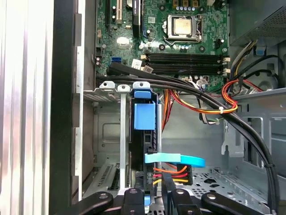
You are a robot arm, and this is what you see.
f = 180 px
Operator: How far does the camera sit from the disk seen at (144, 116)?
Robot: About 17.7 cm from the camera.
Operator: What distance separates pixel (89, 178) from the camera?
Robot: 26.5 cm.
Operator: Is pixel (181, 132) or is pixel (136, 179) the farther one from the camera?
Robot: pixel (181, 132)
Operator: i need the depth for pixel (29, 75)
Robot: Around 32.7 cm.
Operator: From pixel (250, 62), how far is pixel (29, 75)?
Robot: They're about 42.1 cm apart.
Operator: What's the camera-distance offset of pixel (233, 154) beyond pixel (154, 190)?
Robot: 9.9 cm behind.
